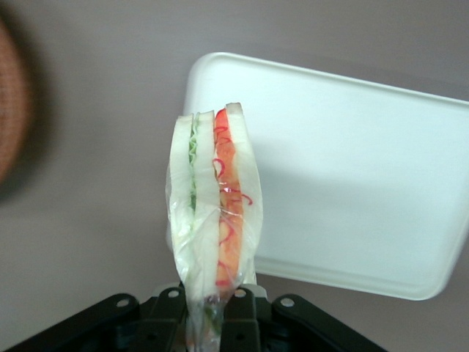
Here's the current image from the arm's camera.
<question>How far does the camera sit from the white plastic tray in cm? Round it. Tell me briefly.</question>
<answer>About 36 cm from the camera.</answer>
